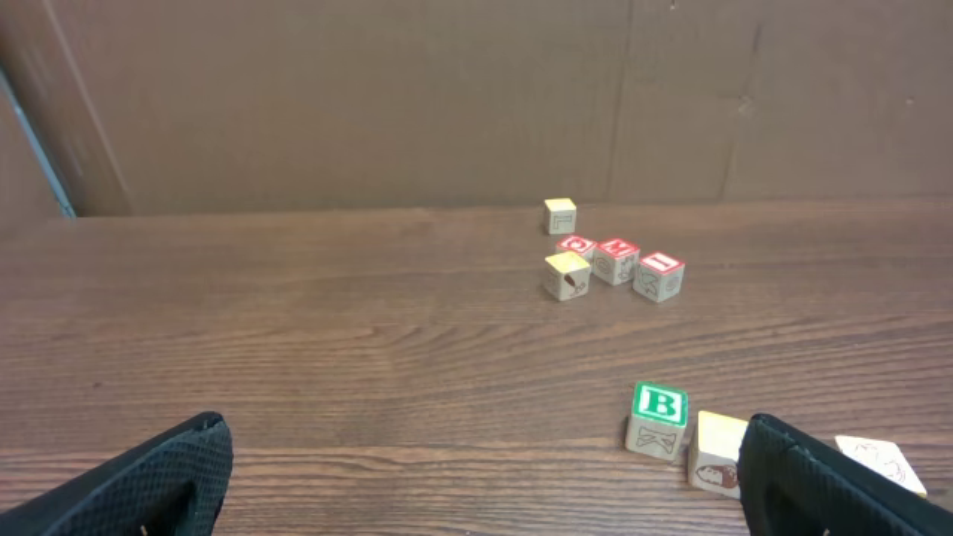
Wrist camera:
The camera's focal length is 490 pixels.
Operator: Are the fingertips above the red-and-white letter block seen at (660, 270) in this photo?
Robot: No.
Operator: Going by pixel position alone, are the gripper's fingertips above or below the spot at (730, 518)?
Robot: In the picture, the gripper's fingertips are above the spot at (730, 518).
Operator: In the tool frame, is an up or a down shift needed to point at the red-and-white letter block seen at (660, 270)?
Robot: You'd move down.
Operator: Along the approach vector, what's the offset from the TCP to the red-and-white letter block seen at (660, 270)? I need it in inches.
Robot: Looks like 11.7 inches.
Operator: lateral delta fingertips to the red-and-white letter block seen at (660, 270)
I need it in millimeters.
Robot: 153 millimeters to the right or so.
